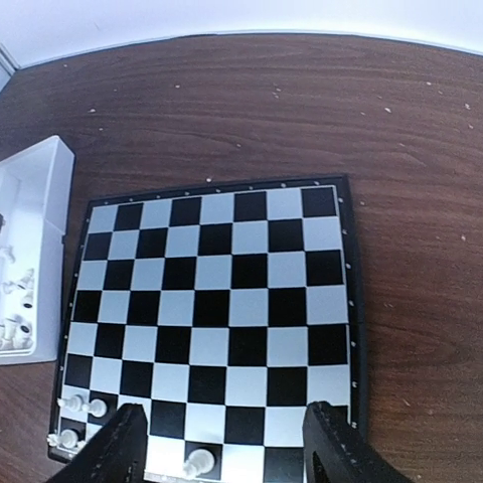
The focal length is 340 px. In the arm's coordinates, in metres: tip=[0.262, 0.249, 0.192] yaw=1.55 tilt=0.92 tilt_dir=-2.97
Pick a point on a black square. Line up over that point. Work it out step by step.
Black square: pixel (287, 381)
Where the gripper would land: (279, 408)
Offset right in the picture ~ 0.008 m
Offset up in the picture ~ 0.020 m
Picture right, in the arm's axes = (cos(yaw), sin(yaw)) = (cos(1.55), sin(1.55)) = (0.021, 1.000)
Picture up, in the arm's axes = (-sin(yaw), cos(yaw)) = (-1.000, 0.021)
Move = offset right * picture right + offset up * picture up = 0.008 * (0.021, 1.000) + 0.020 * (-1.000, 0.021) = (-0.020, 0.008) m
Target = tip + move = (0.262, 0.249) + (-0.020, 0.008) = (0.242, 0.257) m
Length of the move = sqrt((-0.020)**2 + 0.008**2) = 0.022 m
Lined up before moving (within 0.02 m)? 0.022 >= 0.02, so no
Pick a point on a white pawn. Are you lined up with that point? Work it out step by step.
White pawn: pixel (97, 408)
Where the gripper would land: (279, 408)
Offset right in the picture ~ -0.154 m
Offset up in the picture ~ -0.003 m
Picture right, in the arm's axes = (cos(yaw), sin(yaw)) = (cos(1.55), sin(1.55)) = (0.021, 1.000)
Picture up, in the arm's axes = (-sin(yaw), cos(yaw)) = (-1.000, 0.021)
Move = offset right * picture right + offset up * picture up = -0.154 * (0.021, 1.000) + (-0.003) * (-1.000, 0.021) = (0.000, -0.154) m
Target = tip + move = (0.262, 0.249) + (0.000, -0.154) = (0.262, 0.095) m
Length of the move = sqrt(0.000**2 + (-0.154)**2) = 0.154 m
Lined up (within 0.02 m)? 0.154 >= 0.02, so no
